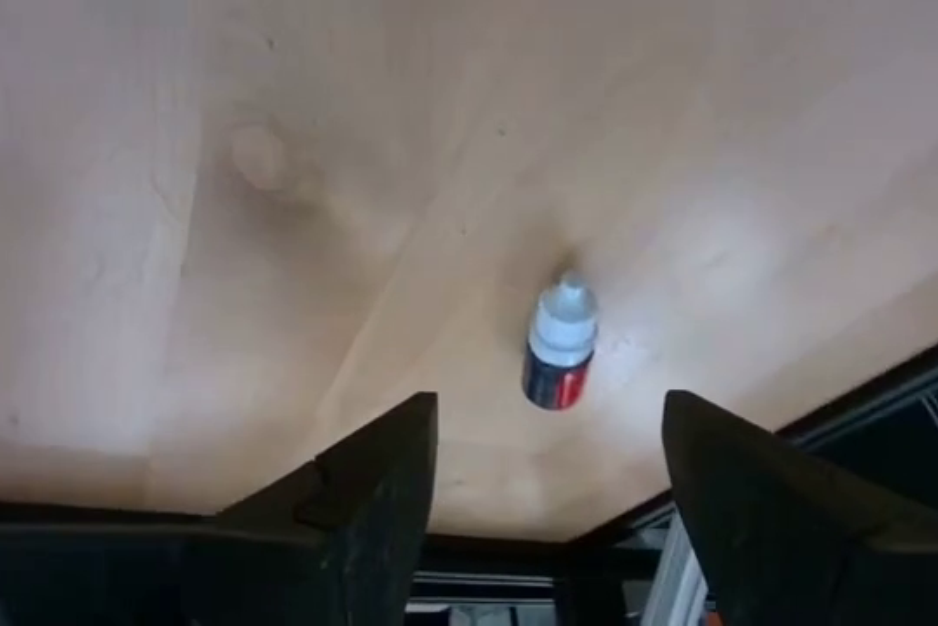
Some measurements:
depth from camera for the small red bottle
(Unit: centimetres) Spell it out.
fifteen centimetres
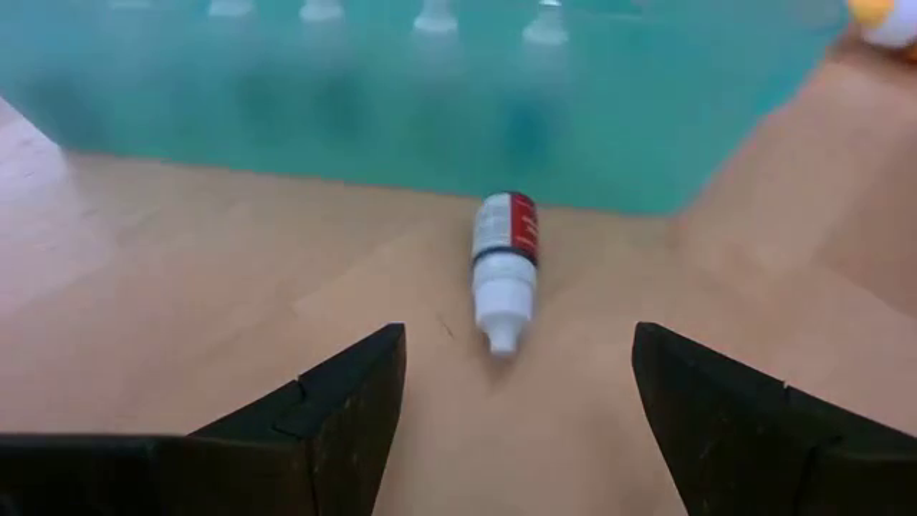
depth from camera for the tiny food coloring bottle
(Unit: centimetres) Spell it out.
twelve centimetres
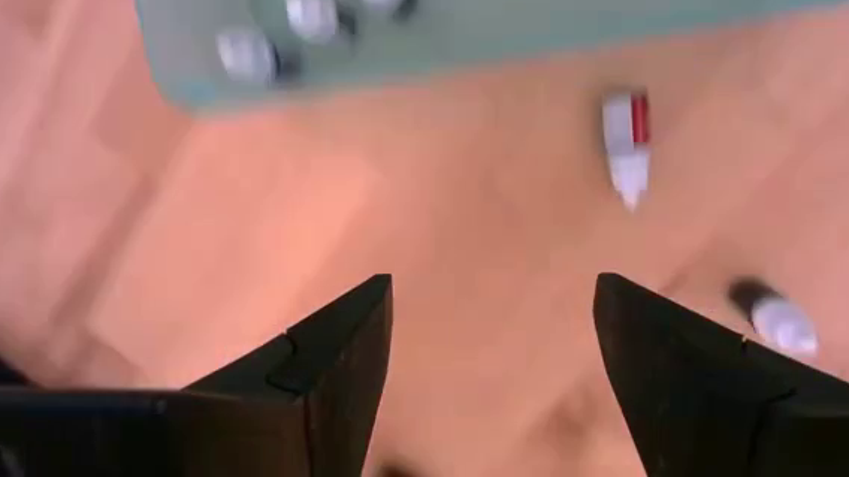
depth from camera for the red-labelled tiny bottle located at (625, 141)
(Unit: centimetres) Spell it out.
twenty centimetres
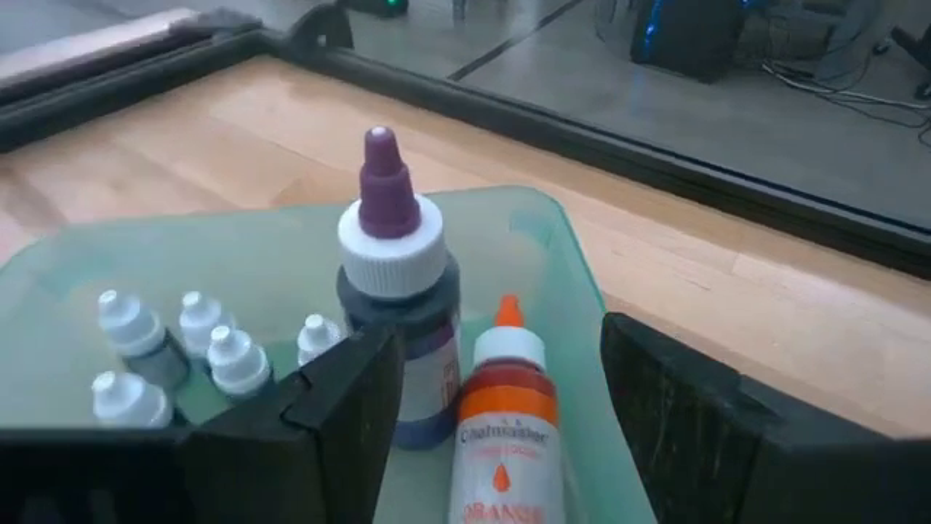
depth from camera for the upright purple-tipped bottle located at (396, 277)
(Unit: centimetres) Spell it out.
eleven centimetres
